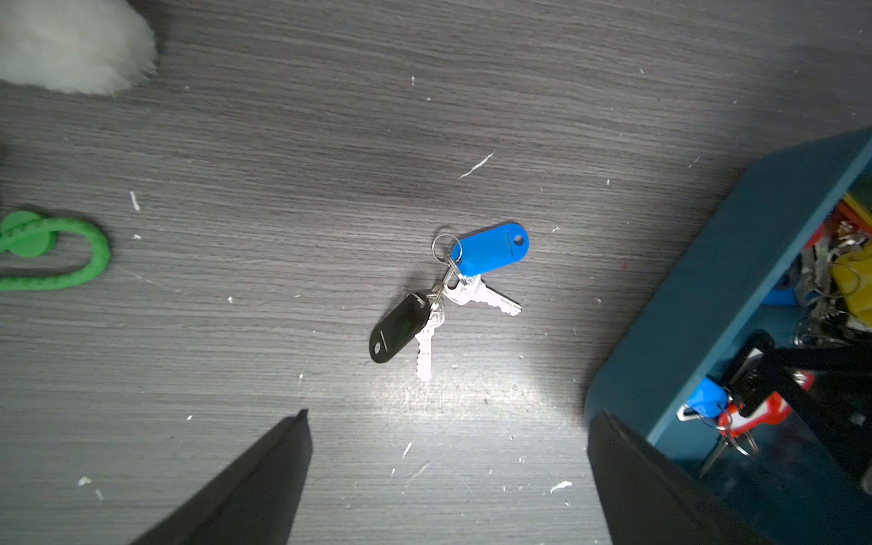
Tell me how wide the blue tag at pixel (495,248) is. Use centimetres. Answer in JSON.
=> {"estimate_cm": 2.2}
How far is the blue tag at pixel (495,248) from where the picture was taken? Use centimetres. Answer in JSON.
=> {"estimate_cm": 18.3}
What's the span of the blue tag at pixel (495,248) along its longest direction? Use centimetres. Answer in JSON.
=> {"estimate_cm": 4.5}
